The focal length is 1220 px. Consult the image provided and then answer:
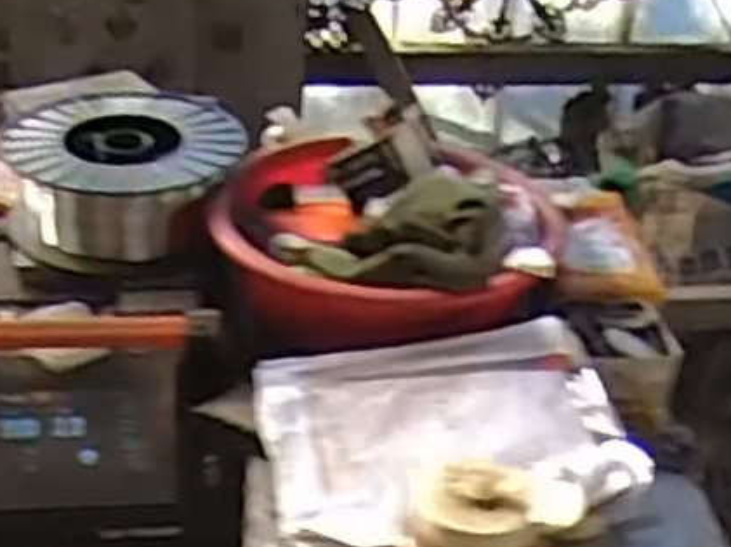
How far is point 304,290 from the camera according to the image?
119.1 centimetres

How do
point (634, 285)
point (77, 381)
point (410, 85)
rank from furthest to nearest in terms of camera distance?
point (410, 85)
point (634, 285)
point (77, 381)

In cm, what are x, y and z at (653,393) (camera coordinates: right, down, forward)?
(28.8, 12.0, 122.0)

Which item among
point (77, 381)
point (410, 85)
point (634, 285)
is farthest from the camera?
point (410, 85)

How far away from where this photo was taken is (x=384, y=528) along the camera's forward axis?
0.995m

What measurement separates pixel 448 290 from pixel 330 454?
21.1 centimetres

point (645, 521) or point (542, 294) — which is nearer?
point (645, 521)

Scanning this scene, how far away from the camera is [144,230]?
4.338ft

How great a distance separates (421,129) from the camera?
4.598 ft

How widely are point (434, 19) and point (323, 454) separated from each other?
1393mm

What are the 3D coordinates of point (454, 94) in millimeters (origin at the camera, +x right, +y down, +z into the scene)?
(171, -344, 2385)

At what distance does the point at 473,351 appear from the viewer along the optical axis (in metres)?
1.155

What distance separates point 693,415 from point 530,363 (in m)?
0.926

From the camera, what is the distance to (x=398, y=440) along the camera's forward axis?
3.540 feet

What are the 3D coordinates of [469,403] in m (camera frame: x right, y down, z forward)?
(0.095, 0.119, 1.104)

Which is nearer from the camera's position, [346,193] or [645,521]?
[645,521]

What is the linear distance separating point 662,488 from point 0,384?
64.1 centimetres

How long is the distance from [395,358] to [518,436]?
143mm

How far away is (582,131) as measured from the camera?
2.515m

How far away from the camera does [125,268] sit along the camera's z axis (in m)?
1.298

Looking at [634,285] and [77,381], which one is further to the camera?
[634,285]

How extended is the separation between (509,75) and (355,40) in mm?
338

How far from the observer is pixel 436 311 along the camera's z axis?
117.3 cm
